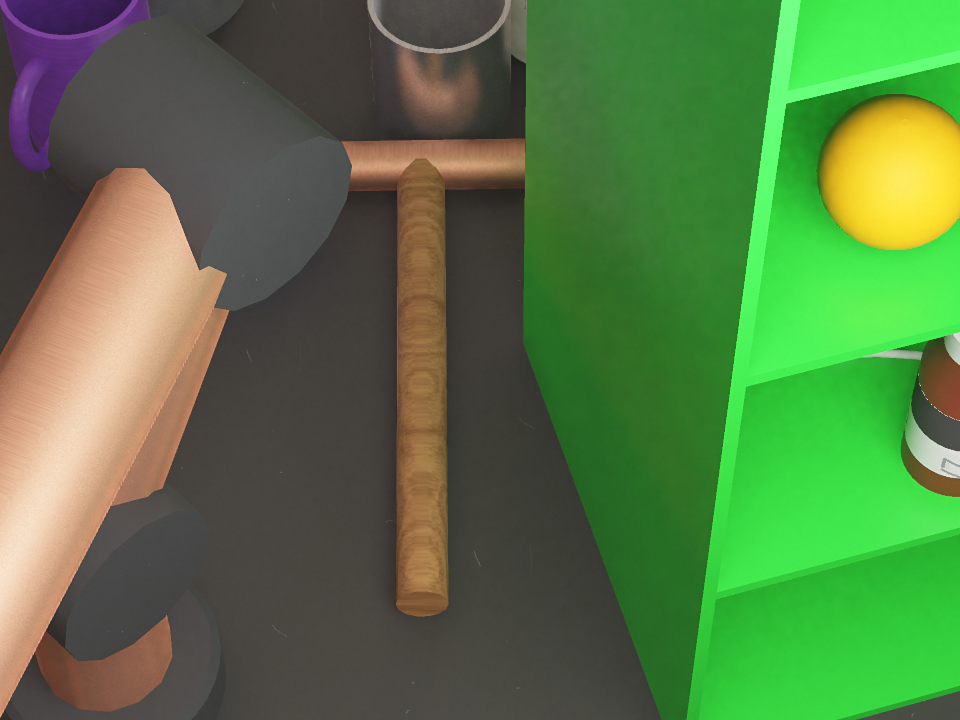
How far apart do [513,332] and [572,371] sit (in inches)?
4.77

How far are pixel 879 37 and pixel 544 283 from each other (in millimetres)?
438

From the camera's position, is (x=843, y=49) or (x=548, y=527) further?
(x=548, y=527)

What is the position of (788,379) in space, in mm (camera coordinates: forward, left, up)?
(1114, -133, -8)

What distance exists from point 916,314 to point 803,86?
0.17m

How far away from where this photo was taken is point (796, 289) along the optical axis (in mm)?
945

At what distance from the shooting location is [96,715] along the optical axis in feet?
3.84

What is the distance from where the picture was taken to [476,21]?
1.40m

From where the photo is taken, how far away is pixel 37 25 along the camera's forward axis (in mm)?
1378

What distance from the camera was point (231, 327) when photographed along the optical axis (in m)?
1.33

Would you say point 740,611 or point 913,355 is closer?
point 913,355

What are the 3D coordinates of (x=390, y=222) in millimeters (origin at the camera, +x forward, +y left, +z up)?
(1369, 47, 73)

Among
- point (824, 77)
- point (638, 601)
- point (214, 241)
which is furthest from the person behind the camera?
point (638, 601)

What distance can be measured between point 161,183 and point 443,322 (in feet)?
1.21

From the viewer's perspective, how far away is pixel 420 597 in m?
1.22

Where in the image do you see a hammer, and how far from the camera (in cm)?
(426, 334), 129.7 cm

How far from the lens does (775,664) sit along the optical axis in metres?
1.22

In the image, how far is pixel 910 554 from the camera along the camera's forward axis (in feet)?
4.09
